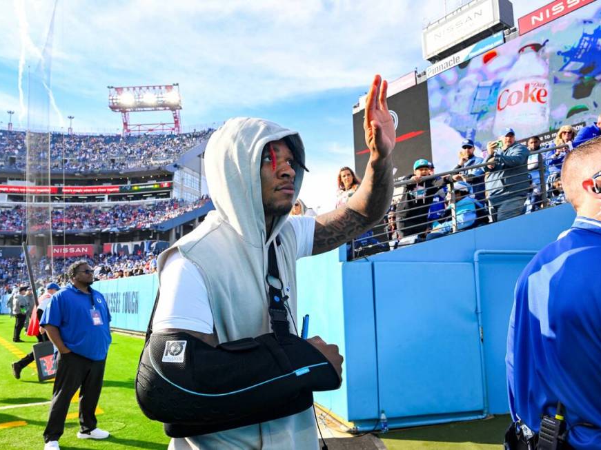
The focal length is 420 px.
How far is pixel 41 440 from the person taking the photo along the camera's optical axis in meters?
4.92

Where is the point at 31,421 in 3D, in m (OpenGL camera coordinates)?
(-3.64, -2.66, -5.64)

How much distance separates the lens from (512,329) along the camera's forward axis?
186cm

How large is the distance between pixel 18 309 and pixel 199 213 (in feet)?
104

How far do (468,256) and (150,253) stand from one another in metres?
26.3

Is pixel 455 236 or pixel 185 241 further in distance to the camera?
pixel 455 236

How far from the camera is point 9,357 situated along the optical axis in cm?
1117

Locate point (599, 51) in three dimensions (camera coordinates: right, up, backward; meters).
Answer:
(7.95, 4.63, -11.45)

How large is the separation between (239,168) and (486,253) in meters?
5.25

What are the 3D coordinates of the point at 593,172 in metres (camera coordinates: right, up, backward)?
(1.13, 0.20, -1.65)

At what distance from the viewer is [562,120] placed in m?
12.2

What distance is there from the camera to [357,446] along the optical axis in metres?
4.60

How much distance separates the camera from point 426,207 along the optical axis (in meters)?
6.69

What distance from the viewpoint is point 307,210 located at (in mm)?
5781

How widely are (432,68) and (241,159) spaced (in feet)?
58.9

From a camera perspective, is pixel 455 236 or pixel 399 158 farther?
pixel 399 158

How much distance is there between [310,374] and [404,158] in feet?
56.6

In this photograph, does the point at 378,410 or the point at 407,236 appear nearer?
the point at 378,410

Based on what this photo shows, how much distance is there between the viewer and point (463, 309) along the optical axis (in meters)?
5.56

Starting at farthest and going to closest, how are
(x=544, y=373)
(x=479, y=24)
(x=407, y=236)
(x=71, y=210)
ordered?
(x=71, y=210) > (x=479, y=24) > (x=407, y=236) > (x=544, y=373)

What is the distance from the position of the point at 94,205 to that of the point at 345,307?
54.9 m

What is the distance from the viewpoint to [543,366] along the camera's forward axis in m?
1.62

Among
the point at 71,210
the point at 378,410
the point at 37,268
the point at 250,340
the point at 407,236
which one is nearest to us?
the point at 250,340
